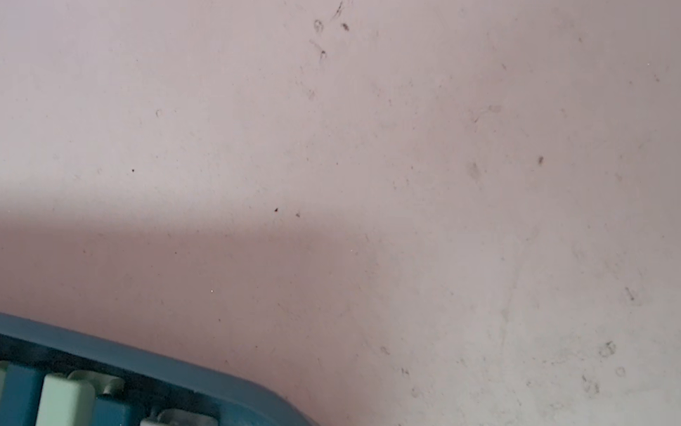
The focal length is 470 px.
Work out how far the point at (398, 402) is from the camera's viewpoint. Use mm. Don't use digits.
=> Two hundred six millimetres.
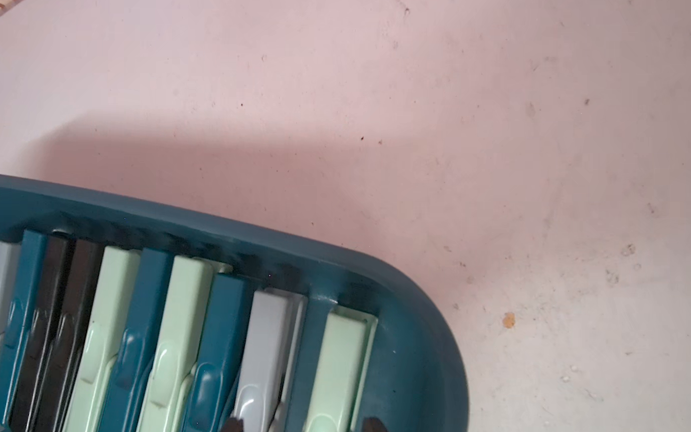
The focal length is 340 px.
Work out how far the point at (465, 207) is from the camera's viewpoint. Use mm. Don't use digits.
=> Two hundred four millimetres.
